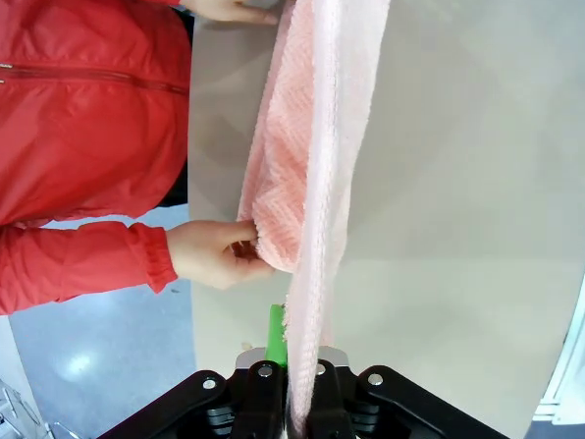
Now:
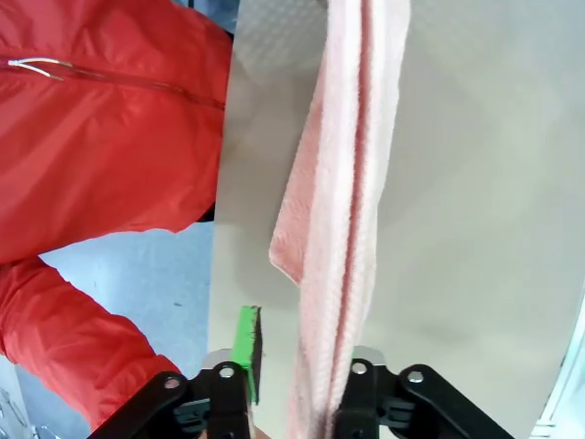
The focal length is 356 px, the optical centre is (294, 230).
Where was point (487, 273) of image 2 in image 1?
[478, 253]
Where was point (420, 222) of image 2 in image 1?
[402, 201]
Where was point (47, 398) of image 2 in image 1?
[57, 394]
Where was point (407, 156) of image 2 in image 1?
[384, 130]
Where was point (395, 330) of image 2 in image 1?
[382, 316]
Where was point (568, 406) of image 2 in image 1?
[572, 384]
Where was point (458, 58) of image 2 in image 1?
[435, 20]
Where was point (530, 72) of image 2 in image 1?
[516, 32]
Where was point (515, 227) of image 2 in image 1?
[507, 202]
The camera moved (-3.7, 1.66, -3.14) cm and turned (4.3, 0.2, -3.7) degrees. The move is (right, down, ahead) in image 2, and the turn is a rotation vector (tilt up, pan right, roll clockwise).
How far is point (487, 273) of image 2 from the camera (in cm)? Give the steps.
Match in image 1: (478, 253)
Lens distortion: too large to triangulate
Depth by eye ≈ 45.6 cm
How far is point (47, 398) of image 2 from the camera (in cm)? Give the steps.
Match in image 1: (57, 394)
Lens distortion: too large to triangulate
Depth by eye ≈ 231.1 cm
